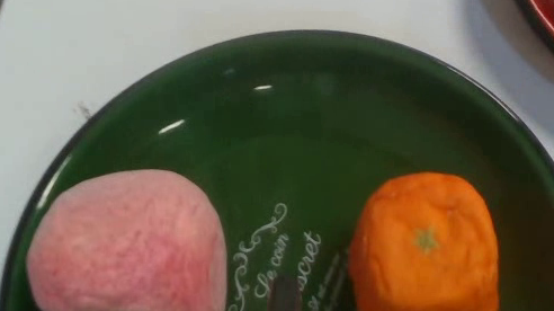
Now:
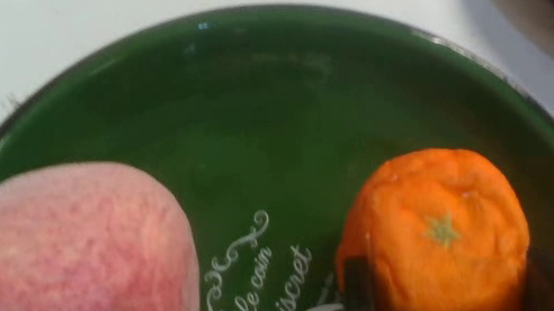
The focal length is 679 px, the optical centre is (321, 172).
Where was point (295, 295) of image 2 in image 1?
[306, 272]
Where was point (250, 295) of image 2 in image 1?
[270, 272]
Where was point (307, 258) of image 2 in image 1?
[318, 242]
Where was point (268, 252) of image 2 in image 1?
[285, 238]
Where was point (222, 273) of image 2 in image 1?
[247, 254]
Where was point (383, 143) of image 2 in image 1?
[385, 151]
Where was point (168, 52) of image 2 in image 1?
[207, 73]
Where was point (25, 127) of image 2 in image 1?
[94, 137]
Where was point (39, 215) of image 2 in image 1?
[101, 212]
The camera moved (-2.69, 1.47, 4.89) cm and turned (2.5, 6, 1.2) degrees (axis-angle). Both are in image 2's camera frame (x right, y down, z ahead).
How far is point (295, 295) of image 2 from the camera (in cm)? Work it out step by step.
Same point in image 1: (306, 272)
Lens distortion: small
Without the rotation = (306, 272) rotated by (-2.5, -6, -1.2) degrees = (236, 304)
Shift in x = 236 - 295 = -59 px
Pixels from centre = 236 - 321 = -85 px
Depth = (focal length × move right - pixels from centre × move ahead) / shift = (679 × (-2.69) - (-85) × 4.89) / (-59) = (-1826.51 - (-415.65)) / (-59) = -1410.86 / (-59) = 23.9 cm
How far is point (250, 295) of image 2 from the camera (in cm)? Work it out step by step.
Same point in image 1: (270, 272)
Lens distortion: small
Without the rotation = (270, 272) rotated by (-2.5, -6, -1.2) degrees = (199, 306)
Shift in x = 199 - 250 = -51 px
Pixels from centre = 199 - 321 = -122 px
Depth = (focal length × move right - pixels from centre × move ahead) / shift = (679 × (-2.69) - (-122) × 4.89) / (-51) = (-1826.51 - (-596.58)) / (-51) = -1229.93 / (-51) = 24.1 cm
